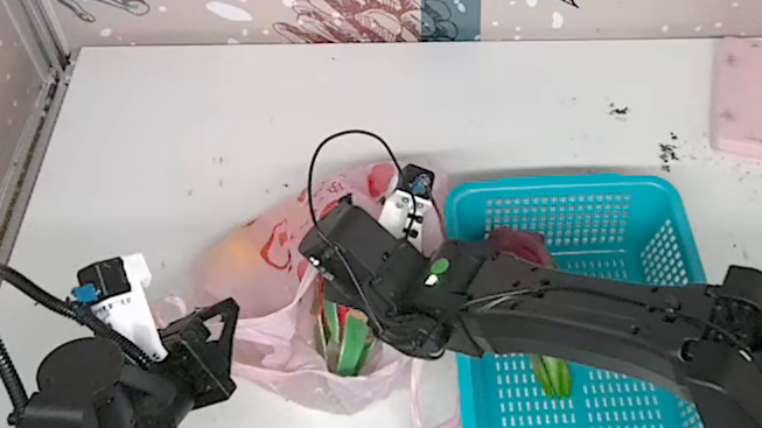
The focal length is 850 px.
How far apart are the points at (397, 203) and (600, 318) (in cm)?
30.2
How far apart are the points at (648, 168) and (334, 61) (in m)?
0.471
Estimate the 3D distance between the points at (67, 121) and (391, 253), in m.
0.681
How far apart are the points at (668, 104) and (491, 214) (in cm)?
35.9
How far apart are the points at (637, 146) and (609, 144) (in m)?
0.037
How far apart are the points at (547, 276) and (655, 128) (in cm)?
60.4
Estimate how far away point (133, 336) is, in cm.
68.1
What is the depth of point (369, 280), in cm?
67.8
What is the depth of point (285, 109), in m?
1.173
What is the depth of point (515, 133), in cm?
115.3
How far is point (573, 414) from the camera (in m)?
0.889
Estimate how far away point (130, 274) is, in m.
0.696
